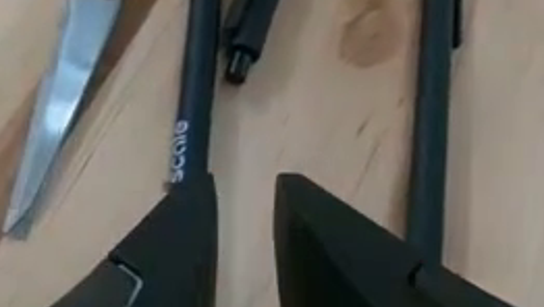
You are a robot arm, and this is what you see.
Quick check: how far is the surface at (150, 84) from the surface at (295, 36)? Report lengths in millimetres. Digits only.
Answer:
50
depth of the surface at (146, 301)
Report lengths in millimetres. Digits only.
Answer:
65
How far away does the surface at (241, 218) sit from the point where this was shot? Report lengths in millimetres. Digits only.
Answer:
186
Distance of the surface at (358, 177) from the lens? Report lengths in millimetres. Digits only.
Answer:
200
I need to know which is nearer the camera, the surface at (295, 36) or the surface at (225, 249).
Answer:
surface at (225, 249)
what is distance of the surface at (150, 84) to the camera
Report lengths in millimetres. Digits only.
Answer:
196
